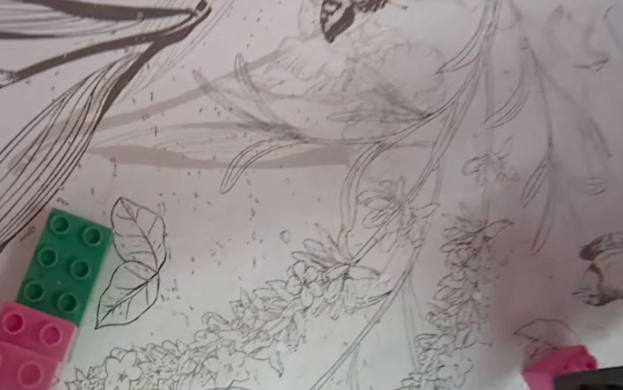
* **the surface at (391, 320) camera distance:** 30.5 centimetres.
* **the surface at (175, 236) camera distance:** 27.8 centimetres.
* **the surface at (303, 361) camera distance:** 28.1 centimetres.
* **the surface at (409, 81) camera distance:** 36.0 centimetres.
